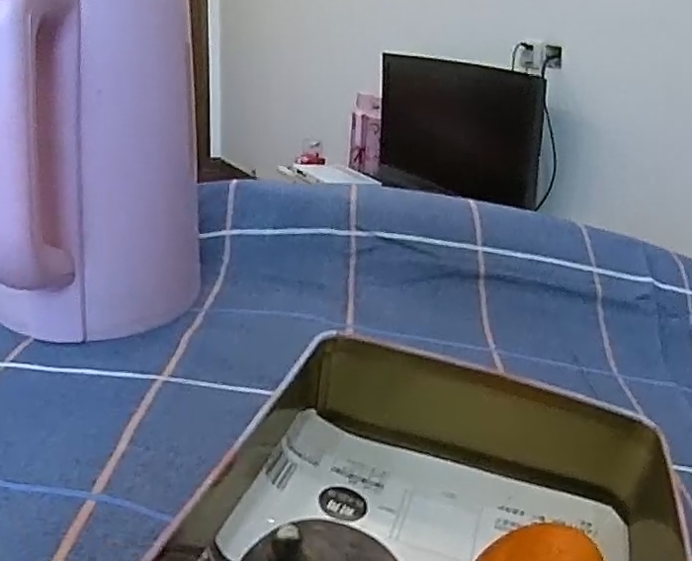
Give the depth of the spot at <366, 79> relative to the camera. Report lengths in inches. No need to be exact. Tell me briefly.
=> Along the camera's viewing axis, the spot at <366, 79> is 103in out.
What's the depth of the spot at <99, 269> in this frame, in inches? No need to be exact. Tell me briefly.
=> Looking through the camera, the spot at <99, 269> is about 12in away.
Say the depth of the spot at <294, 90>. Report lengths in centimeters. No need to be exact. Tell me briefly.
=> In this image, the depth of the spot at <294, 90> is roughly 325cm.
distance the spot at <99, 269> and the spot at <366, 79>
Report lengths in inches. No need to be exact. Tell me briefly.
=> The straight-line distance between the spot at <99, 269> and the spot at <366, 79> is 98in.
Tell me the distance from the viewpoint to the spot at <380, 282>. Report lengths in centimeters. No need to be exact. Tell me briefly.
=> The spot at <380, 282> lies at roughly 41cm from the camera.
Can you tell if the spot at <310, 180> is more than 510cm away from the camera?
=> nope
